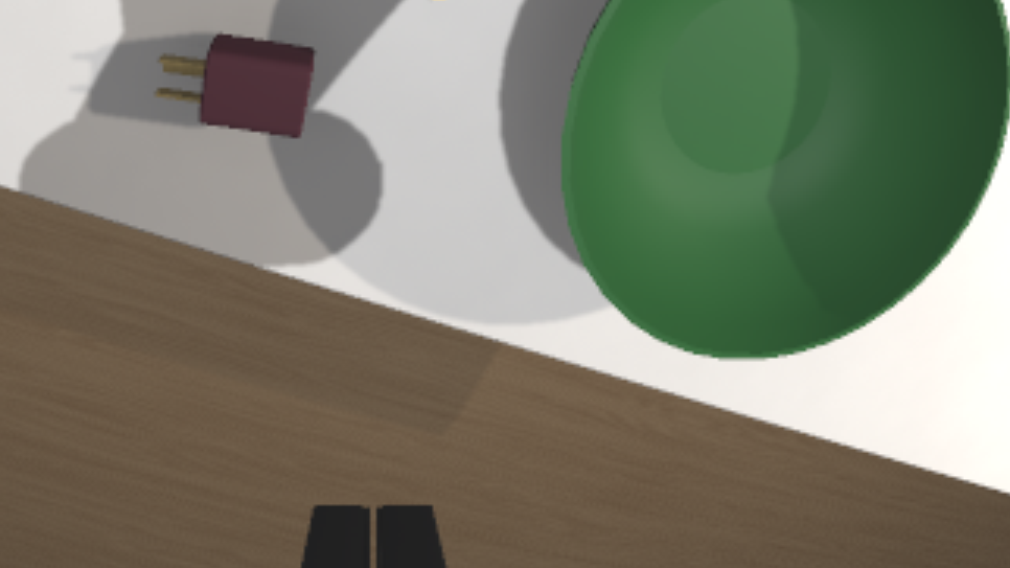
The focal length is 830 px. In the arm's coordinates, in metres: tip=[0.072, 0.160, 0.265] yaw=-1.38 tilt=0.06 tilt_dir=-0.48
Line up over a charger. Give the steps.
Charger: at (249, 86)
Where the gripper would land: (347, 89)
Error right in the picture ≈ -0.034 m
Error up in the picture ≈ 0.012 m
Picture right, in the arm's axes = (cos(yaw), sin(yaw)) = (cos(-1.38), sin(-1.38)) = (0.190, -0.982)
Picture up, in the arm's axes = (-sin(yaw), cos(yaw)) = (0.982, 0.190)
Move = error right × picture right + error up × picture up = -0.034 × (0.190, -0.982) + 0.012 × (0.982, 0.190) = (0.005, 0.036) m
Target = tip + move = (0.072, 0.160) + (0.005, 0.036) = (0.077, 0.196) m
Length of the move = √(0.005² + 0.036²) = 0.036 m
Lined up to begin with (within 0.02 m)? 0.036 ≥ 0.02, so no
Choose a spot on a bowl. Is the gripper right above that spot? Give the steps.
Bowl: at (785, 114)
Where the gripper would land: (347, 89)
Error right in the picture ≈ 0.183 m
Error up in the picture ≈ -0.006 m
Picture right, in the arm's axes = (cos(yaw), sin(yaw)) = (cos(-1.38), sin(-1.38)) = (0.190, -0.982)
Picture up, in the arm's axes = (-sin(yaw), cos(yaw)) = (0.982, 0.190)
Move = error right × picture right + error up × picture up = 0.183 × (0.190, -0.982) + (-0.006) × (0.982, 0.190) = (0.029, -0.181) m
Target = tip + move = (0.072, 0.160) + (0.029, -0.181) = (0.101, -0.021) m
Length of the move = √(0.029² + (-0.181)²) = 0.183 m
Lined up (within 0.02 m)? 0.183 ≥ 0.02, so no
